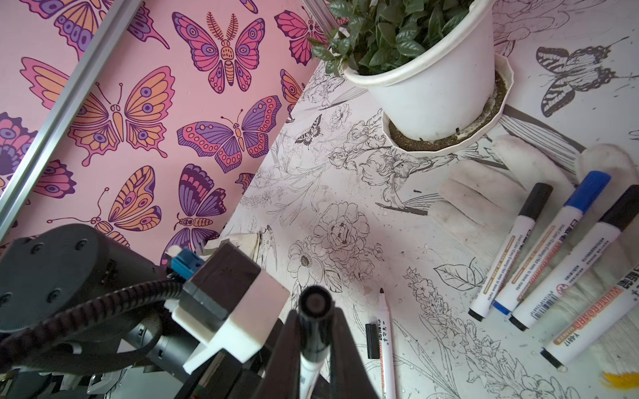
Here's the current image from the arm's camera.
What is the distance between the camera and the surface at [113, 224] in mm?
570 mm.

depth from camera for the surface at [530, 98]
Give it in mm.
264 mm.

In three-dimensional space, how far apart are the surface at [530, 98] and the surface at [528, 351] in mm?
253 mm.

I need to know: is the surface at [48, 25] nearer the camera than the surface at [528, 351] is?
No.

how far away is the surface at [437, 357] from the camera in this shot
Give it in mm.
232 mm.

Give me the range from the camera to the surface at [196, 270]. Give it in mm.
119 mm.

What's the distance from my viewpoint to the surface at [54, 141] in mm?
443 mm.

